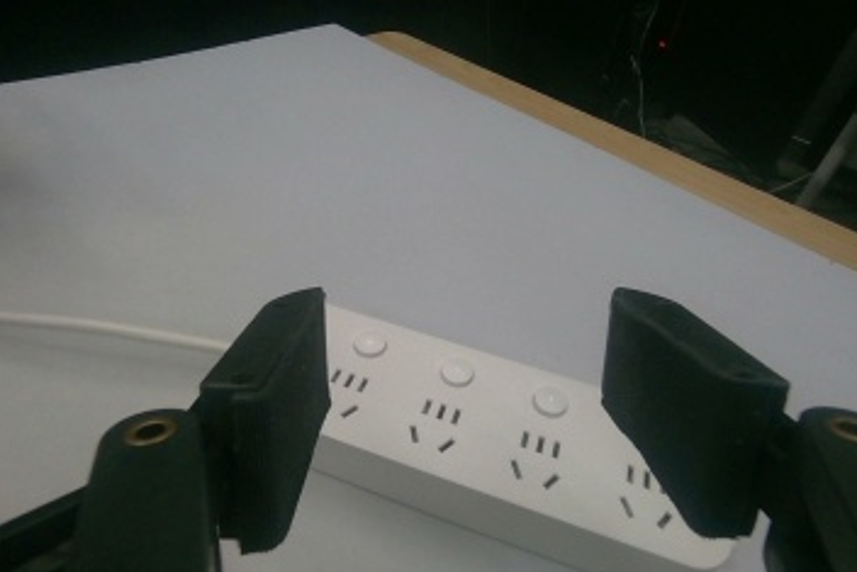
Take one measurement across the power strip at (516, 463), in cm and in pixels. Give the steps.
Actual size ~ 7.2 cm
Edge pixels: (491, 533), (550, 373)
Apparent size = sqrt((550 - 491)**2 + (533 - 373)**2) = 171 px
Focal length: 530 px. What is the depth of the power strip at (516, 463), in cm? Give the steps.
Depth = focal length * actual size / apparent size = 530 * 7.2 / 171 = 22.3 cm
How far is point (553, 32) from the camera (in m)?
1.675
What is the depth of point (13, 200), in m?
0.355
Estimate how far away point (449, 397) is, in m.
0.224
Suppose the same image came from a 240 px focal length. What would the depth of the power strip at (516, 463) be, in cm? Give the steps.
Depth = focal length * actual size / apparent size = 240 * 7.2 / 171 = 10.1 cm
